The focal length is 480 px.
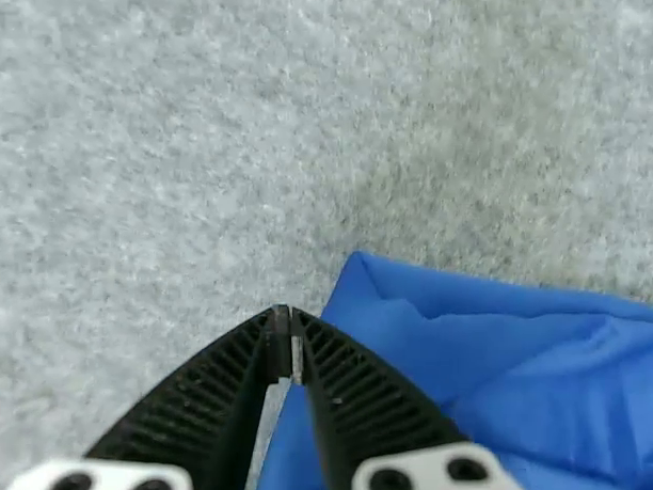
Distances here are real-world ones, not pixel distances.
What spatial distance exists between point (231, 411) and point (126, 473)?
2.2 cm

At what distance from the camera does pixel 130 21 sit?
157mm

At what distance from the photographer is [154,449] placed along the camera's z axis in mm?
80

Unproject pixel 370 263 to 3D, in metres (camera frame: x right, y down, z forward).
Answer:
(0.017, 0.007, 0.183)

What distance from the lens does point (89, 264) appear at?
6.50 inches

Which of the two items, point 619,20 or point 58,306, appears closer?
point 58,306

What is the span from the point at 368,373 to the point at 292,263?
0.083m

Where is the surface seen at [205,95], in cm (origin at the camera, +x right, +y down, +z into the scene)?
(-4.2, -5.1, 16.5)

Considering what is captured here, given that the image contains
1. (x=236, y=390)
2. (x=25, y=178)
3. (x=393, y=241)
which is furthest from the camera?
(x=393, y=241)

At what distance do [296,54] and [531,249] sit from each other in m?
0.122

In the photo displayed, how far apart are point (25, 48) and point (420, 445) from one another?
163 millimetres

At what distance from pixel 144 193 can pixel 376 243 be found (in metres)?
0.086

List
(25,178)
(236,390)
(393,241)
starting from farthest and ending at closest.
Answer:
(393,241)
(25,178)
(236,390)

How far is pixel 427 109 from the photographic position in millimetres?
186

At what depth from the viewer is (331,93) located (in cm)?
17.5

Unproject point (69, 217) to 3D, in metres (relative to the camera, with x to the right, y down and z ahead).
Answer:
(-0.087, -0.009, 0.161)

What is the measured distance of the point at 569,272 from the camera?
0.683 ft

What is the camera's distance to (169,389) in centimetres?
9.4

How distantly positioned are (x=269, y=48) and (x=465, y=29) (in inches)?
3.00

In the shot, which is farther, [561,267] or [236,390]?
[561,267]

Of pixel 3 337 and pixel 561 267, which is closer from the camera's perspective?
pixel 3 337

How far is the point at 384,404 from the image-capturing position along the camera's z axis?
0.090m

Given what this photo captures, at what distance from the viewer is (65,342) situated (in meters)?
0.168
